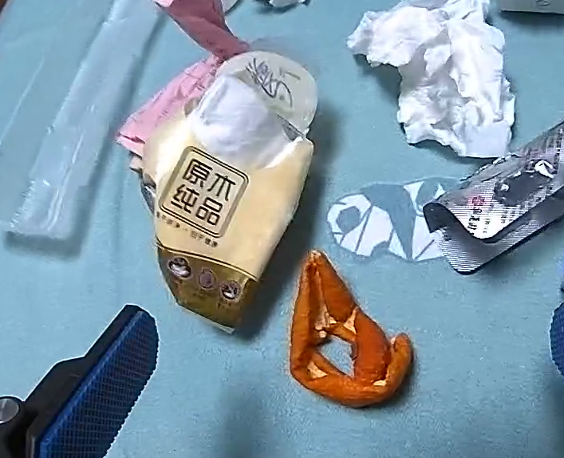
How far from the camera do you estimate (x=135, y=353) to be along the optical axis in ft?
0.350

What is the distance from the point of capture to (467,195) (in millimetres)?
138

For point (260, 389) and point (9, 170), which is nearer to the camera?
point (260, 389)

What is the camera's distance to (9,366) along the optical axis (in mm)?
182

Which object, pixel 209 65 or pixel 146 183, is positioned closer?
pixel 146 183

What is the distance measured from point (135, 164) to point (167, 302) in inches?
2.35

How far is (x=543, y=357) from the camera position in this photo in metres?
0.139

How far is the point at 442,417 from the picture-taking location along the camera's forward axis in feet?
0.460

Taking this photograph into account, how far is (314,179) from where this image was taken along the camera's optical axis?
186 mm

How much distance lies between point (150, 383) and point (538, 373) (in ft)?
0.432

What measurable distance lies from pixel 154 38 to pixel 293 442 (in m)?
0.207

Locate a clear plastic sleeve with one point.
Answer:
(73, 118)

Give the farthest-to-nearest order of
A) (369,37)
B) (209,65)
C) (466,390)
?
(209,65) > (369,37) > (466,390)

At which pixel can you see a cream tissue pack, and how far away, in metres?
[223, 197], 0.155 metres

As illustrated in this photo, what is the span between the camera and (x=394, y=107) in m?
0.192

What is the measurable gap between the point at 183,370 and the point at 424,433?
83mm

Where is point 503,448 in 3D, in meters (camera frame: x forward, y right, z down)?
(0.131, 0.066, 0.071)

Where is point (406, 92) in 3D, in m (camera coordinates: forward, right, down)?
(0.184, 0.049, -0.053)

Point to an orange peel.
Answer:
[344,342]

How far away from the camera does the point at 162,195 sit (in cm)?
15.0
